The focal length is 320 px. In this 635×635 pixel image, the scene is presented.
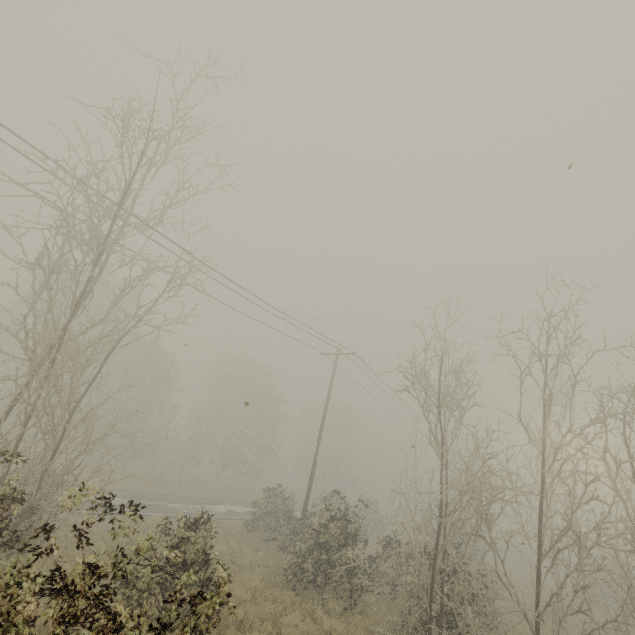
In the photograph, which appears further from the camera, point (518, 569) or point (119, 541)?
point (518, 569)

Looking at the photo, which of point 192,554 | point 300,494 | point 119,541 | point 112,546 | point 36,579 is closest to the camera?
point 36,579

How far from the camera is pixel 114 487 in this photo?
23531 millimetres

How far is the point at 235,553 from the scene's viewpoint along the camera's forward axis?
15.4 m

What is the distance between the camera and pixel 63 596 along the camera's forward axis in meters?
3.66

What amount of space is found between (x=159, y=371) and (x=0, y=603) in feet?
108

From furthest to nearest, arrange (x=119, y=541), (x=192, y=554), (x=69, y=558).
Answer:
(x=119, y=541) > (x=69, y=558) > (x=192, y=554)

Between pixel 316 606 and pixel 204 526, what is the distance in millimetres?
5219

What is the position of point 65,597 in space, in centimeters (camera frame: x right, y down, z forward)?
(-274, 305, 346)

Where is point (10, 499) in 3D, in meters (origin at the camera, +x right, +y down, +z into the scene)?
(-5.99, 3.55, 6.19)

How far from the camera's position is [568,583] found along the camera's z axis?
93.5ft

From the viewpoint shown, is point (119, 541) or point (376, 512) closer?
point (119, 541)

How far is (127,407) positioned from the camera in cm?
3303

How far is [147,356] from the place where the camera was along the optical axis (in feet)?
107

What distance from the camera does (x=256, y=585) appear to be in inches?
480

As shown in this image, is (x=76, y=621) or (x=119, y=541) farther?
(x=119, y=541)
